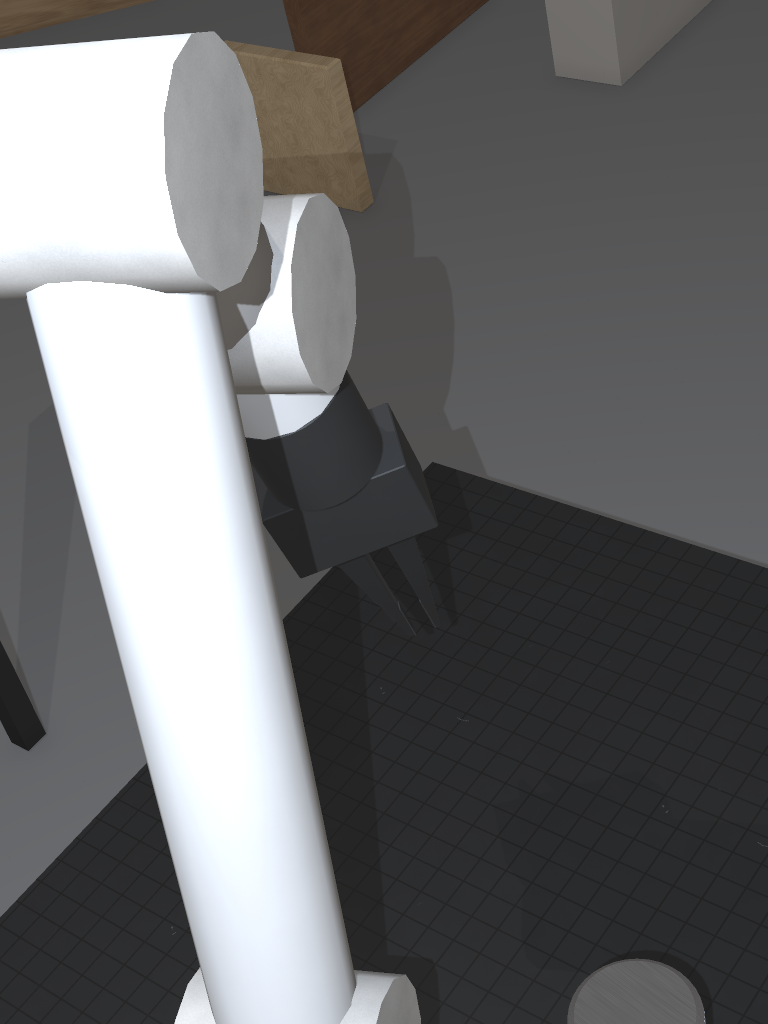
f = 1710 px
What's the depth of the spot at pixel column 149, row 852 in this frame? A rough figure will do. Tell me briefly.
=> I'd estimate 1.2 metres.
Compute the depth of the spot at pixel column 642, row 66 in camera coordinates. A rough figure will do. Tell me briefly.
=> Roughly 3.3 metres from the viewpoint.
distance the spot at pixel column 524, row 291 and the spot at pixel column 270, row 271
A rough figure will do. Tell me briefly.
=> My estimate is 2.1 metres.
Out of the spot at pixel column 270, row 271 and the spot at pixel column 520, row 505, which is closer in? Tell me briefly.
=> The spot at pixel column 270, row 271 is in front.
